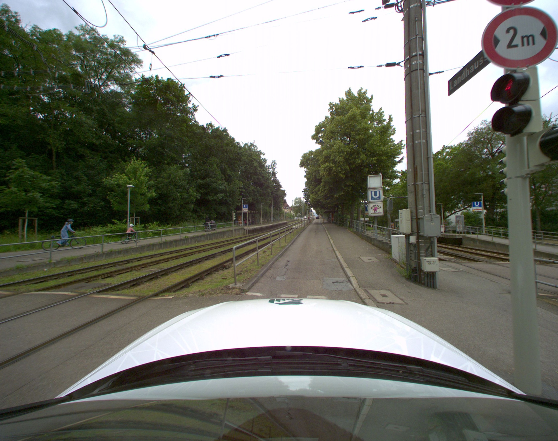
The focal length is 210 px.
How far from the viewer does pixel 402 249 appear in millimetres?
6528

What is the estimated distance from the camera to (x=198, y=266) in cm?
847

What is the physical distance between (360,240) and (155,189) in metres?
20.9

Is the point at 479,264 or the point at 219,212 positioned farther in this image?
the point at 219,212

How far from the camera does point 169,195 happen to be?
72.4 feet

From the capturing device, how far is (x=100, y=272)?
769 centimetres

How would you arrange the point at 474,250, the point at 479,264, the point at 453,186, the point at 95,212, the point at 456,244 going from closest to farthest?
the point at 479,264
the point at 474,250
the point at 95,212
the point at 456,244
the point at 453,186

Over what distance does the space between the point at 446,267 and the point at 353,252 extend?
13.1 feet

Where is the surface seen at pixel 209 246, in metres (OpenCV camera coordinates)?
(-5.99, 2.18, 16.99)

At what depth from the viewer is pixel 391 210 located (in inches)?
358

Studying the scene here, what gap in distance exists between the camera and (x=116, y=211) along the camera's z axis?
20.9 metres

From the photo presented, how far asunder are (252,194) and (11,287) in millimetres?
35999

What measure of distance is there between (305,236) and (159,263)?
10.6 metres

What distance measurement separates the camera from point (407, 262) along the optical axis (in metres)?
5.41

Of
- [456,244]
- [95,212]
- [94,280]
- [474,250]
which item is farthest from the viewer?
[456,244]

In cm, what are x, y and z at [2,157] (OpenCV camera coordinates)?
(-2250, -487, 1677)

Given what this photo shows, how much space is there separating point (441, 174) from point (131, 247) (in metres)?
46.2

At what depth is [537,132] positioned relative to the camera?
5.70ft

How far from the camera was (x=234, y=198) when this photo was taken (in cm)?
3505

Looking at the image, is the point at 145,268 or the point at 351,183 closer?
the point at 145,268

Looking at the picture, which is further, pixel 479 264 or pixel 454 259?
pixel 454 259

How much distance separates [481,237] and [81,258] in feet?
94.7

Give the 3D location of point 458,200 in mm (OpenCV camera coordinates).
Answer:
(33763, -3617, 40216)
